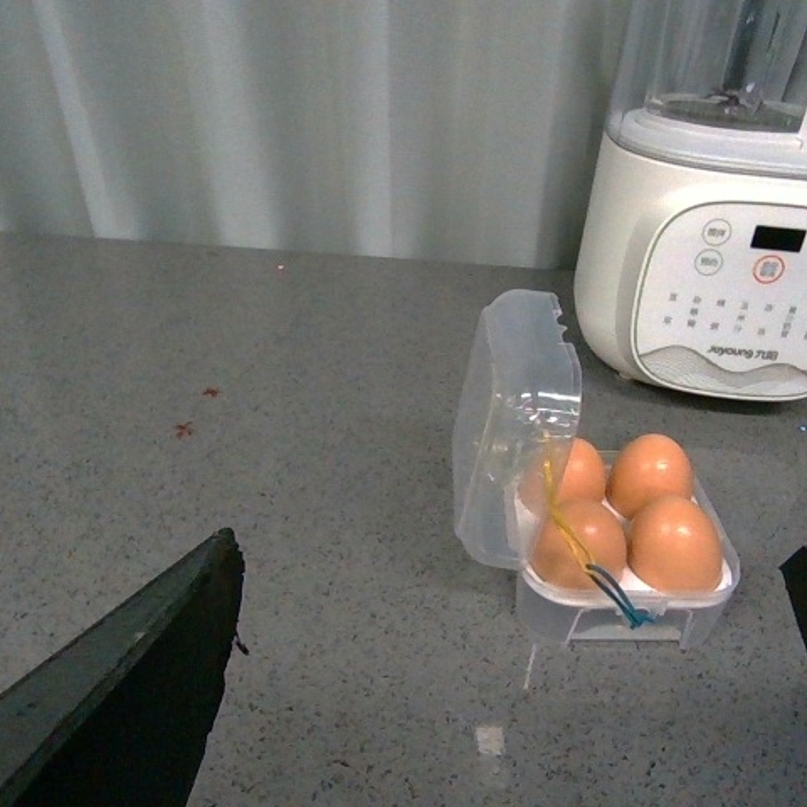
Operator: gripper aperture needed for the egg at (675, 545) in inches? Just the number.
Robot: 1.5
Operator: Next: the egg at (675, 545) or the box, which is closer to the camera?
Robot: box
